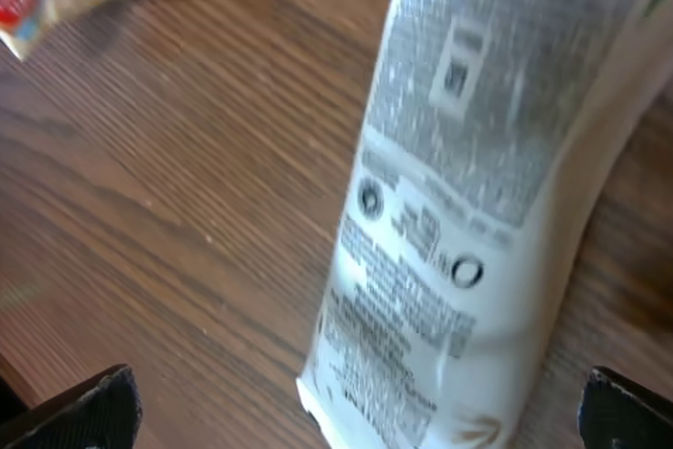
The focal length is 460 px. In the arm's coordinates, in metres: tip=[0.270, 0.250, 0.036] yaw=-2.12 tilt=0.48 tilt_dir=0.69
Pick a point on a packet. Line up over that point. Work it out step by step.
Packet: at (24, 0)
Where the gripper would land: (428, 303)
Error right in the picture: about -0.111 m
Error up in the picture: about 0.084 m
Picture right, in the arm's axes = (cos(yaw), sin(yaw)) = (cos(-2.12), sin(-2.12)) = (-0.522, -0.853)
Picture up, in the arm's axes = (-sin(yaw), cos(yaw)) = (0.853, -0.522)
Move = error right * picture right + error up * picture up = -0.111 * (-0.522, -0.853) + 0.084 * (0.853, -0.522) = (0.130, 0.051) m
New position = tip + move = (0.270, 0.250) + (0.130, 0.051) = (0.400, 0.301) m
Length of the move = sqrt(0.130^2 + 0.051^2) = 0.140 m
Lined up already (within 0.02 m)? 0.140 >= 0.02, so no
